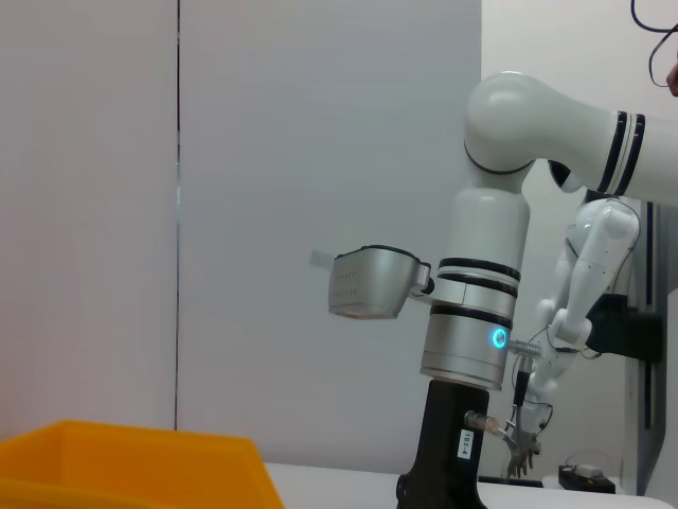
- What depth would a depth sensor at the camera report for the surface at x=156, y=40? Reply in plain English.
- Its depth is about 33.0 inches.
- Which of the surface at x=667, y=58 and the surface at x=341, y=44 is at the front, depth-wise? Reply in plain English.
- The surface at x=341, y=44, by the look of it.
- Is the surface at x=84, y=126 less than 10 inches away from where the picture was taken?
- no
- How far back from the lens is the surface at x=625, y=67? Reply in plain English.
- Depth: 89.2 inches.
- The surface at x=209, y=171 and the surface at x=537, y=30: which of them is farther from the lens? Reply in plain English.
- Looks like the surface at x=537, y=30.
- How far are the surface at x=667, y=58 and the surface at x=341, y=44 from each other? Reply in plain English.
- They're about 72.6 inches apart.
- How distant is the surface at x=84, y=126 from the surface at x=156, y=40? Reply in plain English.
- The distance is about 8.9 inches.
